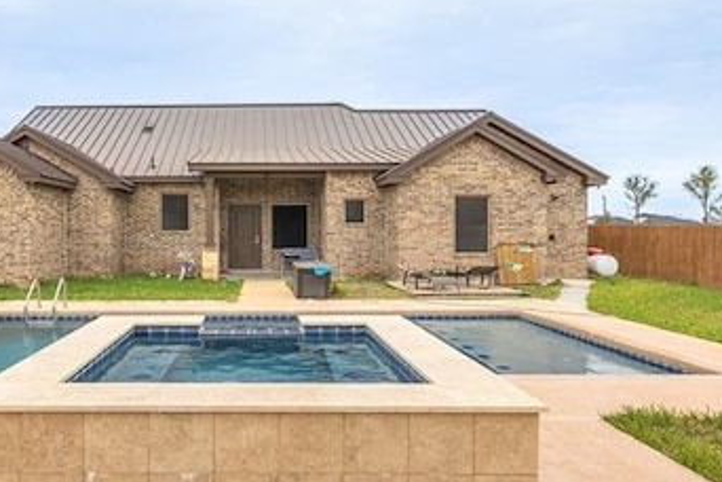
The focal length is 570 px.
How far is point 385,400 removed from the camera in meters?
3.61

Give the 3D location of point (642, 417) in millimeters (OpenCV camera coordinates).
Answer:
(2466, 1567, 5777)

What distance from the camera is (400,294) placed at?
46.0 feet

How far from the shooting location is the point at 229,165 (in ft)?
53.8

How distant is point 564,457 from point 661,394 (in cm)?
243

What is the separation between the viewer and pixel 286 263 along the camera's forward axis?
59.4 feet

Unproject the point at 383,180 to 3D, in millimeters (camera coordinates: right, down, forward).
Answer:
(535, -1784, 16737)

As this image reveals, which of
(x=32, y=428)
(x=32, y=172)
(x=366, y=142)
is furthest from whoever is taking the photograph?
(x=366, y=142)

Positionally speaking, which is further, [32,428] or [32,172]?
[32,172]

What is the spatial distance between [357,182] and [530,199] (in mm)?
4852

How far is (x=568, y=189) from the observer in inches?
761

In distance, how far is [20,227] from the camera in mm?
13466

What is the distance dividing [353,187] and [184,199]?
5.45 metres

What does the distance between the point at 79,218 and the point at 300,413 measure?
49.4 feet

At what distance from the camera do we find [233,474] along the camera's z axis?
341 centimetres

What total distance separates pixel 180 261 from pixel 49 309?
7.01 meters

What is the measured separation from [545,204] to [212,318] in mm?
11188

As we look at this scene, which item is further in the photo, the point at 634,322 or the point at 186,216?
the point at 186,216

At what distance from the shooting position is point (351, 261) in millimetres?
17259

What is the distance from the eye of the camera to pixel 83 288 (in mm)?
13574

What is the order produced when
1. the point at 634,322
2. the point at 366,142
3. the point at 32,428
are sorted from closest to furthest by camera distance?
the point at 32,428, the point at 634,322, the point at 366,142

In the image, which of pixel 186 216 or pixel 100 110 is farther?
pixel 100 110

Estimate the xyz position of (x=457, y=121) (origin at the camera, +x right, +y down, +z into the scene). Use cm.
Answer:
(367, -485, 2351)
